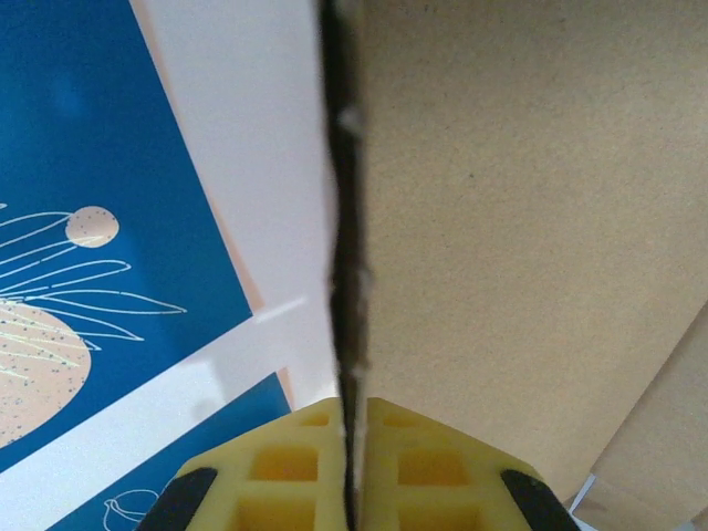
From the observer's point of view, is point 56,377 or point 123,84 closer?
point 123,84

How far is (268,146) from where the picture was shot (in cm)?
38.6

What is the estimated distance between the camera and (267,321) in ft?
1.700

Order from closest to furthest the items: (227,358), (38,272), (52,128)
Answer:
(52,128) → (38,272) → (227,358)

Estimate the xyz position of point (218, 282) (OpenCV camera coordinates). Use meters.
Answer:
(-0.134, 0.017, 0.437)

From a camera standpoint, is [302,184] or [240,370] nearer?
[302,184]

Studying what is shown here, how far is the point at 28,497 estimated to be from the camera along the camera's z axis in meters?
0.431

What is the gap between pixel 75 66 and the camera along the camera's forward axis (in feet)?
0.871

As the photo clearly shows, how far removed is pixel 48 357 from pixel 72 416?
84 millimetres

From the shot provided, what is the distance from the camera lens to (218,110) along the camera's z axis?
33.9 centimetres

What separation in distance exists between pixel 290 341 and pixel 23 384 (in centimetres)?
28.5

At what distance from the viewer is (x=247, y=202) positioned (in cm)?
40.5

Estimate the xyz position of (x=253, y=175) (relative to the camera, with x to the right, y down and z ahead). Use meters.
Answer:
(-0.088, -0.081, 0.393)

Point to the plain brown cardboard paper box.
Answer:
(519, 221)

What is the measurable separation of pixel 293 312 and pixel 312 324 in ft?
0.165

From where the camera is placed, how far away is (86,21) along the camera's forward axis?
25.7 cm

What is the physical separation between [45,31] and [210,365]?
352 millimetres

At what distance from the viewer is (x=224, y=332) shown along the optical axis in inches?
18.95
